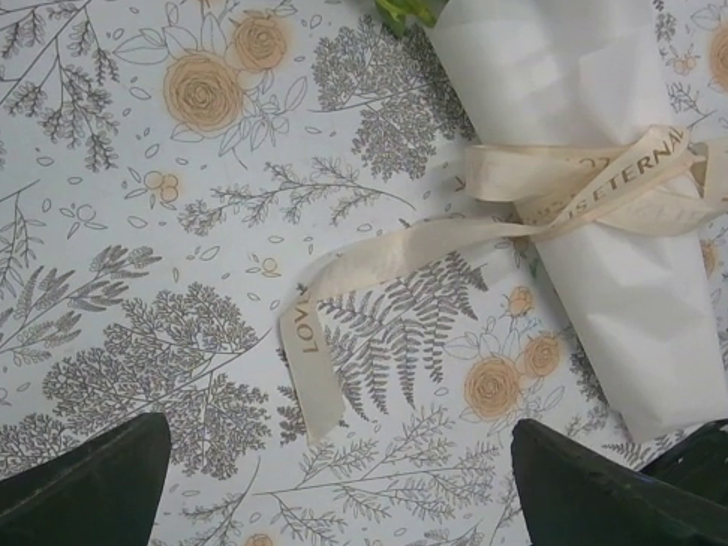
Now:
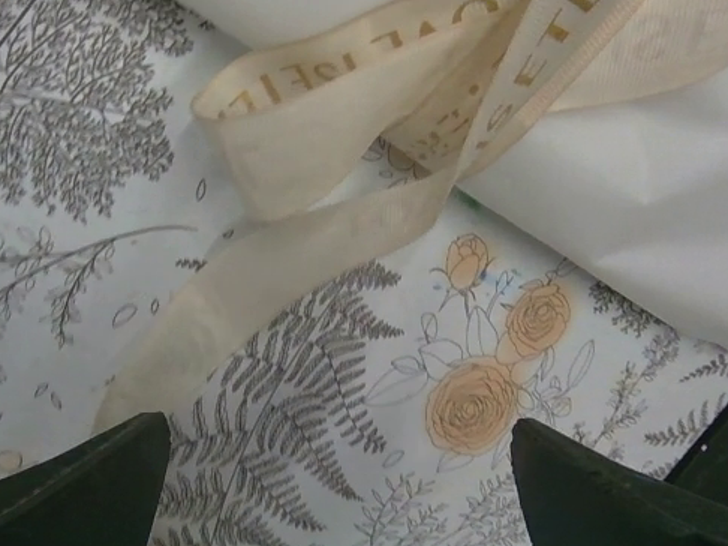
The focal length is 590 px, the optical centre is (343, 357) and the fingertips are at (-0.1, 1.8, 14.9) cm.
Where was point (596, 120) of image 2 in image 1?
[612, 236]
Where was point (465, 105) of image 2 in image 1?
[566, 200]
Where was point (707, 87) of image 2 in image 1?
[659, 241]
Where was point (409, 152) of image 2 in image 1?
[528, 218]
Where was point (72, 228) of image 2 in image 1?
[368, 177]
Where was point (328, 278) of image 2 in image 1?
[460, 265]
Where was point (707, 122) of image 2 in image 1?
[656, 258]
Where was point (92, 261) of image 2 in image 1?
[367, 196]
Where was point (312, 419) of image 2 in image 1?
[415, 339]
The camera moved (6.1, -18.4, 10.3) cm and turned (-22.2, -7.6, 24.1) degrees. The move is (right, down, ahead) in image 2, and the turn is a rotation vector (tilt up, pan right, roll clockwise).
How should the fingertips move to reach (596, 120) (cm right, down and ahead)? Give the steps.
Match in image 1: (612, 236)
Lens distortion: small
Corrected for the turn = (612, 236) rotated by (22.2, 7.6, -24.1) degrees = (634, -216)
Shift in y = -216 - 120 = -336 px
Pixels from centre = -216 - 357 = -573 px
Depth = (focal length * move down - pixels from centre * move ahead) / shift = (590 * (-18.4) - (-573) * 10.3) / (-336) = (-10856 - (-5901.9)) / (-336) = -4954.1 / (-336) = 14.7 cm
Right of the camera ≈ 6.4 cm
Down from the camera ≈ -6.0 cm
Offset = (right, down, depth) - fingertips = (6.4, -6.0, 14.7) - (-0.1, 1.8, 14.9) = (6.5, -7.8, -0.2) cm
Between the fingers? no
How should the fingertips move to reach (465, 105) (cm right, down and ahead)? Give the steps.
Match in image 1: (566, 200)
Lens distortion: small
Corrected for the turn = (566, 200) rotated by (22.2, 7.6, -24.1) degrees = (560, -238)
Shift in y = -238 - 105 = -343 px
Pixels from centre = -238 - 357 = -595 px
Depth = (focal length * move down - pixels from centre * move ahead) / shift = (590 * (-18.4) - (-595) * 10.3) / (-343) = (-10856 - (-6128.5)) / (-343) = -4727.5 / (-343) = 13.8 cm
Right of the camera = (x - centre x) * depth / focal length = (465 - 343) * 13.8 / 590 = 2.9 cm
Down from the camera = (y - centre y) * depth / focal length = (105 - 357) * 13.8 / 590 = -5.9 cm
Offset = (right, down, depth) - fingertips = (2.9, -5.9, 13.8) - (-0.1, 1.8, 14.9) = (3.0, -7.7, -1.1) cm
Between the fingers? no
